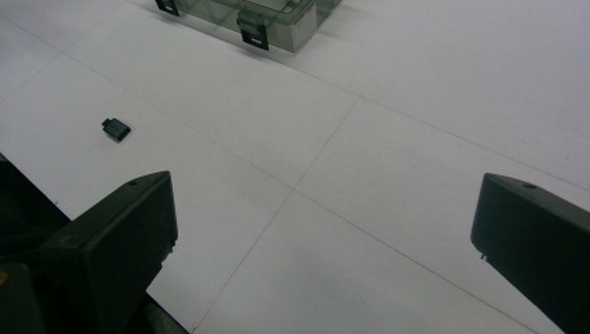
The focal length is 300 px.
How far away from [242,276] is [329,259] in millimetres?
55

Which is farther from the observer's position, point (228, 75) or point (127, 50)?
point (127, 50)

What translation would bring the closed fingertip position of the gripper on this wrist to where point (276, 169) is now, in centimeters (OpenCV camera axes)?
(-2.2, -0.5, 10.8)

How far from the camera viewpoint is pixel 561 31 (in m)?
0.240

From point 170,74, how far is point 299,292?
0.224 m

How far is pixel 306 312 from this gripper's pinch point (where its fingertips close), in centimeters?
10.1

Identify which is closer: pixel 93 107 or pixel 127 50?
pixel 93 107

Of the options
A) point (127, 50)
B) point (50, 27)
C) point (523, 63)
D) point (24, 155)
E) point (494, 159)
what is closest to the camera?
point (494, 159)

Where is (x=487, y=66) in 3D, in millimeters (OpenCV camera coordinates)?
(151, -79, 235)

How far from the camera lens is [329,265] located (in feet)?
0.610

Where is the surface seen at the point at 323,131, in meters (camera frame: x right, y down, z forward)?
(0.022, -0.026, 0.229)

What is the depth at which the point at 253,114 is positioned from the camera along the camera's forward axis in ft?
0.806

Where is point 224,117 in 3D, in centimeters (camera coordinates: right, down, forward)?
(-5.7, -4.0, 24.9)

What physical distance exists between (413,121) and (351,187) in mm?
70

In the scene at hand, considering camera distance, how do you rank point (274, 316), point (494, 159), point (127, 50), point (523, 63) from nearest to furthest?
point (274, 316)
point (494, 159)
point (523, 63)
point (127, 50)

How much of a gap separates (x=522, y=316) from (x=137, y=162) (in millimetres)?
275

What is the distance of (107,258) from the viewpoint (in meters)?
0.060

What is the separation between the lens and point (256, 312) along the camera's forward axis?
18.0cm

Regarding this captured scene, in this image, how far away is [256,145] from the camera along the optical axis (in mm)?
232

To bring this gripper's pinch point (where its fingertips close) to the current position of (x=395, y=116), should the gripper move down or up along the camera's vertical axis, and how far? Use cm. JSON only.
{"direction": "up", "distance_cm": 4.4}

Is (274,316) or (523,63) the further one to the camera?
(523,63)

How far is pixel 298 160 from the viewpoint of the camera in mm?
221

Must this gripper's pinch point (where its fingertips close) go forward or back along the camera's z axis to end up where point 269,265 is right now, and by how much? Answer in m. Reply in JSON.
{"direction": "forward", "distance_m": 0.079}

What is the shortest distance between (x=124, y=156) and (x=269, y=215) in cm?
13.5

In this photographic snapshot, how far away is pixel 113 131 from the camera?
0.250m

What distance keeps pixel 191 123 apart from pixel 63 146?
117mm

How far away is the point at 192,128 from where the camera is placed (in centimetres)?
24.9
